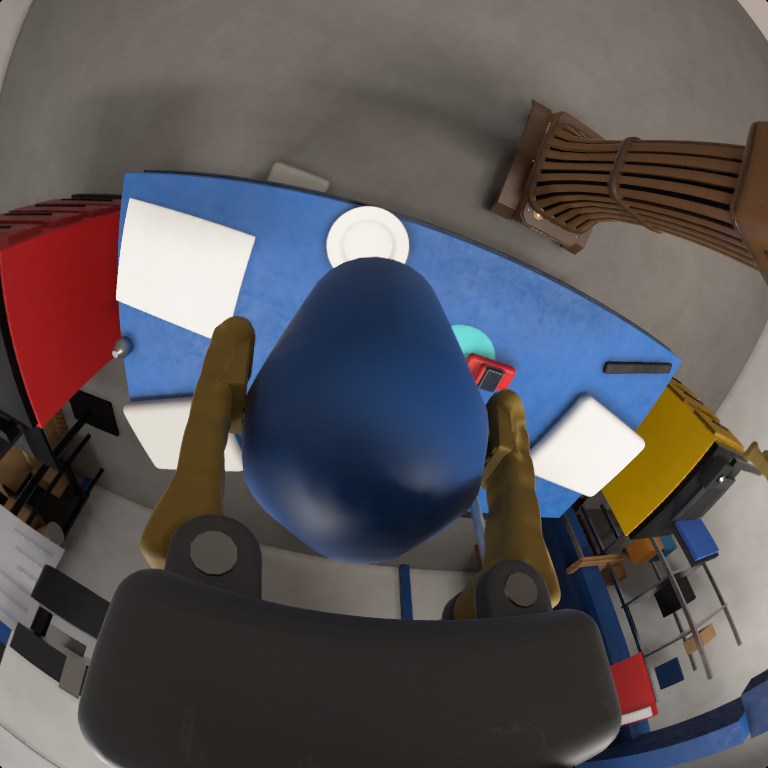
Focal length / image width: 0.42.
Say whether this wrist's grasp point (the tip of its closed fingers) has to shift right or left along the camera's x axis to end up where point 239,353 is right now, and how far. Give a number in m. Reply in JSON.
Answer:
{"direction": "left", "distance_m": 0.044}

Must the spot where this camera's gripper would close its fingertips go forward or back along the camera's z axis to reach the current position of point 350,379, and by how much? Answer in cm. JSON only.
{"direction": "back", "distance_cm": 5.6}

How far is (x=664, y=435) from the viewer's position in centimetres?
100.9

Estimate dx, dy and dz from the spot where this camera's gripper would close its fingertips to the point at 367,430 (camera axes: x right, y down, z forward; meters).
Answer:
(0.001, 0.012, -0.059)

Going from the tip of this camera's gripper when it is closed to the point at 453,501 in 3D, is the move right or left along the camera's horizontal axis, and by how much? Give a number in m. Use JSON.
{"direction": "right", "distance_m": 0.025}

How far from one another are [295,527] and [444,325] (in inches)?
3.54

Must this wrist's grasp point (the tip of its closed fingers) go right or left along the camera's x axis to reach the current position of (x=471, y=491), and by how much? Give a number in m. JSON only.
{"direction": "right", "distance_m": 0.031}

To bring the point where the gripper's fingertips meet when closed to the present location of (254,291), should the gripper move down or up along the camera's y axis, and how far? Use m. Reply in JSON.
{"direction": "up", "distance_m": 0.192}

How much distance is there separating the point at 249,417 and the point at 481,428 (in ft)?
0.230

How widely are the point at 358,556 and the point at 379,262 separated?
0.143m

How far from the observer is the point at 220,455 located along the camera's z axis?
0.233ft

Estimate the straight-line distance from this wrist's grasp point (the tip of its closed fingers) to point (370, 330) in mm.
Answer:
47

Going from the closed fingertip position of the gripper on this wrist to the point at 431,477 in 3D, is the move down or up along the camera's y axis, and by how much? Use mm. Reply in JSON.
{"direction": "down", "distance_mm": 25}

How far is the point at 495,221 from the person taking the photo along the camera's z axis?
4.077ft

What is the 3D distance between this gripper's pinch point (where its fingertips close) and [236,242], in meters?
0.589

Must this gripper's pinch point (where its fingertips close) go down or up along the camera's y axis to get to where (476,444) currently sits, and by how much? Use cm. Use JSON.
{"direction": "down", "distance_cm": 1.8}

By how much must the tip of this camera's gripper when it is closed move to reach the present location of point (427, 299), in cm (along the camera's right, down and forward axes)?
(2.4, -3.6, 0.6)

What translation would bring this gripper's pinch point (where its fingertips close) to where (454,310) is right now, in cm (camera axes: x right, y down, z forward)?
(15.3, -15.3, 52.7)

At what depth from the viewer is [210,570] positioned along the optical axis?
4.4 cm

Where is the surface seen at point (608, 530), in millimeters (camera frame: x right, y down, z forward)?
(2539, 1657, 2820)
